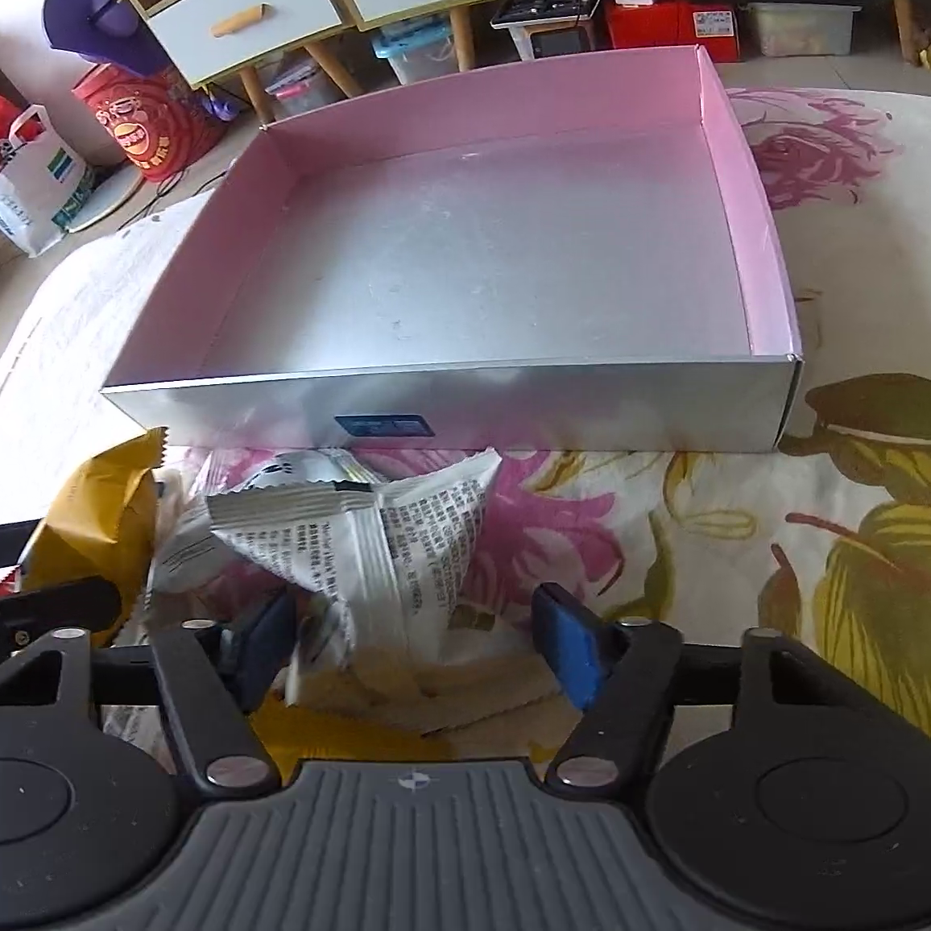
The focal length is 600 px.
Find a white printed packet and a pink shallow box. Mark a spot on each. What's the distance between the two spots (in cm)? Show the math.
White printed packet: at (384, 554), depth: about 12.4 cm
Pink shallow box: at (527, 253), depth: about 23.6 cm
Difference across the image: about 11.7 cm
Depth difference = 23.6 - 12.4 = 11.2 cm
Distance = sqrt(difference across the image^2 + depth difference^2) = sqrt(11.7^2 + 11.2^2) = 16.2 cm
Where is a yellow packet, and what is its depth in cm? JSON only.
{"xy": [98, 529], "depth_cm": 17.2}
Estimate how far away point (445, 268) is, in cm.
24.8
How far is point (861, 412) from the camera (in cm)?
15.4
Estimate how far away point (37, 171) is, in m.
1.252
